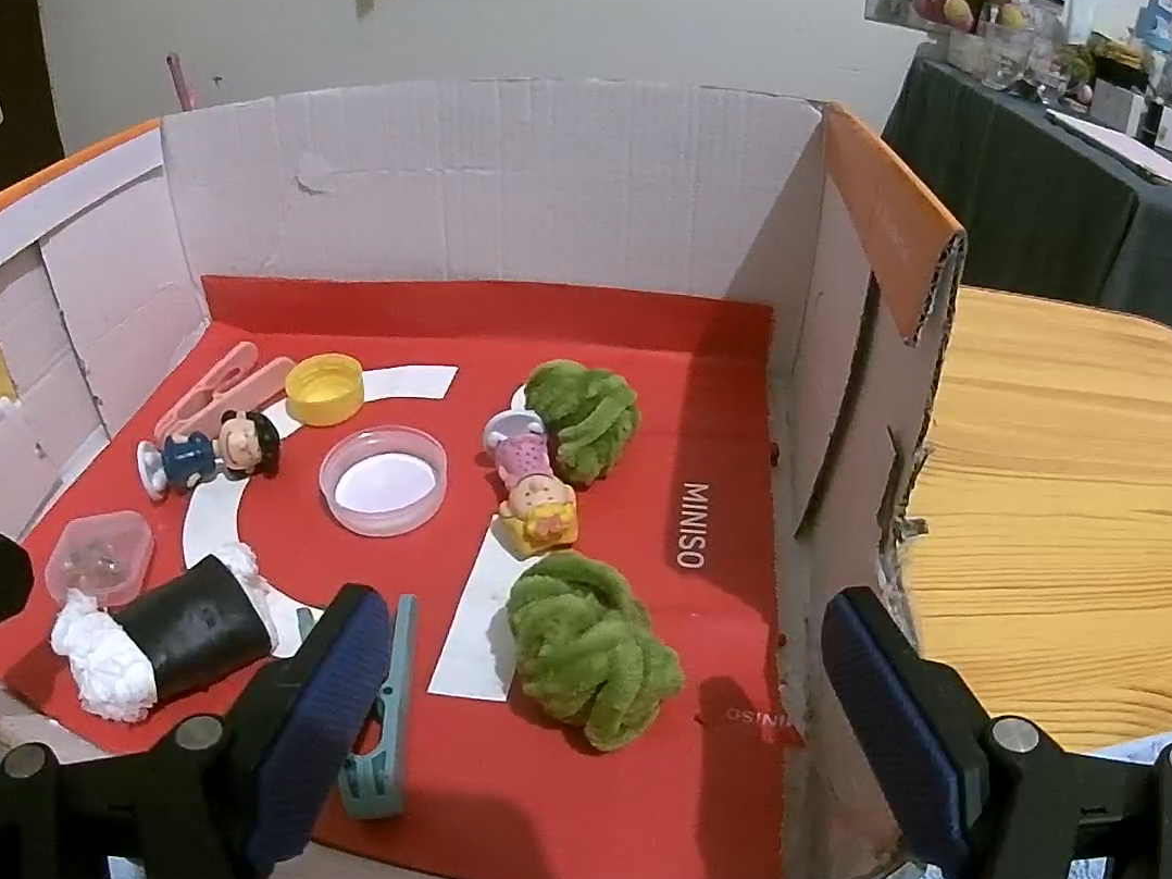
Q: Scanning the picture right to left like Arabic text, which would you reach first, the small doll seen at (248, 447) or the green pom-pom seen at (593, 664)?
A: The green pom-pom.
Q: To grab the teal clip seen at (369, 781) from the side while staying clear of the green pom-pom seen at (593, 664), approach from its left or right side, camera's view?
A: Left.
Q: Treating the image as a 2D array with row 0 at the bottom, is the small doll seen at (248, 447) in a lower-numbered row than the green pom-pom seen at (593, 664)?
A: No.
